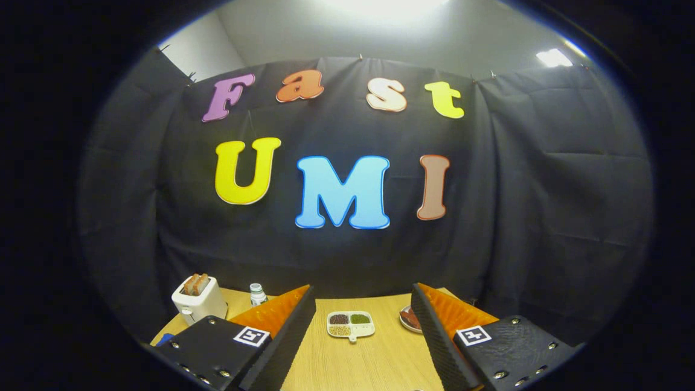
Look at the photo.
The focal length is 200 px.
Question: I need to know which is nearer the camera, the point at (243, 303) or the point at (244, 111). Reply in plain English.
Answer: Pretty sure it's the point at (243, 303).

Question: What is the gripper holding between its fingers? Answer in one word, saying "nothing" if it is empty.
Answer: Nothing

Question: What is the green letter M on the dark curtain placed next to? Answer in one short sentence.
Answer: The letter M is blue, not green, and it sits between the U and the I.

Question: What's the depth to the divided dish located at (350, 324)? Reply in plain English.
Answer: Somewhere near 21 inches.

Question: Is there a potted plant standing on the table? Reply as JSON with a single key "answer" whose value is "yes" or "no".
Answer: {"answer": "no"}

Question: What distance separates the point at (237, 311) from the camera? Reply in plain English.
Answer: Maybe 20 inches.

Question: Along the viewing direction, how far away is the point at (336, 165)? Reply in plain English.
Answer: That's 29 inches.

